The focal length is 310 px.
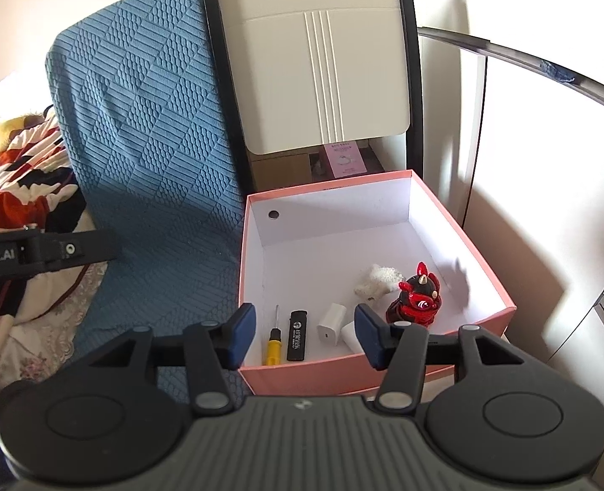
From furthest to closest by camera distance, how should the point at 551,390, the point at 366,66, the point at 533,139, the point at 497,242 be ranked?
the point at 497,242, the point at 366,66, the point at 533,139, the point at 551,390

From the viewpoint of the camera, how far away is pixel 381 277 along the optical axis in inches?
16.88

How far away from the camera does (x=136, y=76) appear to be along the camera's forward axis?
43.2cm

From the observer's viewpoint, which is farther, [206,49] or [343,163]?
[343,163]

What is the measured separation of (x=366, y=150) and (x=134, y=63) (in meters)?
1.35

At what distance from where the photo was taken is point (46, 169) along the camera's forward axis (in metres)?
0.60

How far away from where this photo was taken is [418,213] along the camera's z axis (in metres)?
0.55

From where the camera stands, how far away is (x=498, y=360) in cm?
7.0

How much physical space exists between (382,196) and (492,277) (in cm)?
28.5

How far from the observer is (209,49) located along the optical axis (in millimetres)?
416

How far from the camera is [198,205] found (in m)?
0.59

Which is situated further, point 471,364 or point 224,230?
point 224,230

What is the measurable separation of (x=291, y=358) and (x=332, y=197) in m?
0.29

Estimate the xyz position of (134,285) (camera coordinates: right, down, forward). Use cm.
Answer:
(-34.2, 8.4, 57.1)

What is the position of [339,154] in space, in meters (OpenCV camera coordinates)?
(0.176, -0.424, 1.418)

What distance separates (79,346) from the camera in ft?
1.50

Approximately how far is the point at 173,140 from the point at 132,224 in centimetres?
21.7

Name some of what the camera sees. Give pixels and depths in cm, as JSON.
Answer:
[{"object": "pink cardboard box", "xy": [300, 373], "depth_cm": 29.2}, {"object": "yellow-handled screwdriver", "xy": [274, 345], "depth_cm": 41.9}, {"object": "blue textured cover", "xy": [152, 156], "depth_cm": 52.2}, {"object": "red-and-black figurine", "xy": [416, 297], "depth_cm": 37.5}, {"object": "small white charger", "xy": [331, 317], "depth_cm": 41.2}, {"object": "black lighter", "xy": [297, 335], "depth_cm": 43.7}]
